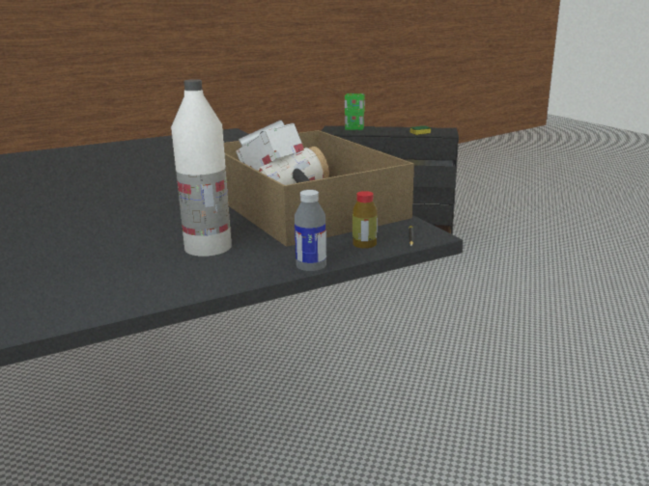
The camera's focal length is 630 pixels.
What's the straight distance from the bottle @ <201, 175> over to the box @ <270, 147>, in centimetres? A rough figure will do. Answer: About 24 centimeters.
How far is the bottle @ <201, 175> from me, looking through this camera, in centimetres? A rough figure will do. Answer: Roughly 111 centimeters.
Is it the box @ <270, 147> or the spot at pixel <15, 383> that's farther from the camera? Answer: the spot at pixel <15, 383>
Looking at this photo, what's the depth of the spot at pixel <403, 169>, in centimetres? A rough figure will do. Answer: Maybe 128 centimeters.
Which one is closer up, the spot at pixel <232, 152> or the spot at pixel <190, 171>? Answer: The spot at pixel <190, 171> sits closer.
